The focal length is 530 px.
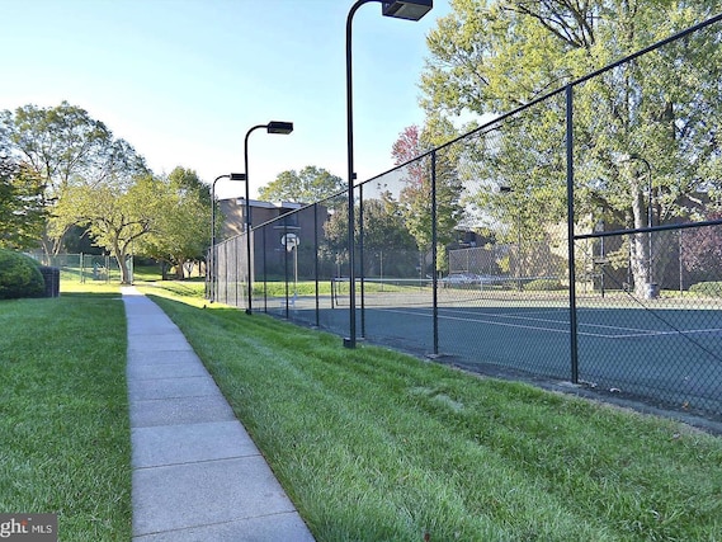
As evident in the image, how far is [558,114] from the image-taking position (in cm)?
1357

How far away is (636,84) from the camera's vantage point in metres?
14.6

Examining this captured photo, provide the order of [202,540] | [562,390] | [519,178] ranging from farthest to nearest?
[519,178] → [562,390] → [202,540]

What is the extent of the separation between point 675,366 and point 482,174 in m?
3.90

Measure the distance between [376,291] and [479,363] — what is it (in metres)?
5.12

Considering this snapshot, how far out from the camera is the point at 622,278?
921 centimetres

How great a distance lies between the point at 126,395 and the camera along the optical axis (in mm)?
4519

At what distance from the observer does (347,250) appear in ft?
36.4

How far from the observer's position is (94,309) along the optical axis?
40.3ft

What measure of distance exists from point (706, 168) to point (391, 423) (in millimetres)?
8596

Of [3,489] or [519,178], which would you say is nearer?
[3,489]

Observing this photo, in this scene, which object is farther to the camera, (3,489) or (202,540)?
(3,489)

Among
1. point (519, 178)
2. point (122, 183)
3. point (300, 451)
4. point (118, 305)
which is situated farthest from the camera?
point (122, 183)

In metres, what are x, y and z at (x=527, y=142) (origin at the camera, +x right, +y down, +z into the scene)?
(3.59, -2.77, 11.29)

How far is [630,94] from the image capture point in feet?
48.8

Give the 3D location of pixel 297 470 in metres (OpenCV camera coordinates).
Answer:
(-0.34, 1.08, 2.87)

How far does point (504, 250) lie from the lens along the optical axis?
6406 mm

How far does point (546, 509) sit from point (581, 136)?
15.5 m

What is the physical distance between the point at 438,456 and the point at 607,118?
14936 mm

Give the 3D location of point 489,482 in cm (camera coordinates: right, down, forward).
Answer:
(66, 109, 269)

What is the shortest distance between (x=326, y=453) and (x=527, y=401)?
191 centimetres

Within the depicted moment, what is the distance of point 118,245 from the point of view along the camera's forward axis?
37.7m

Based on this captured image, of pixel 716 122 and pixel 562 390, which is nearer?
pixel 562 390
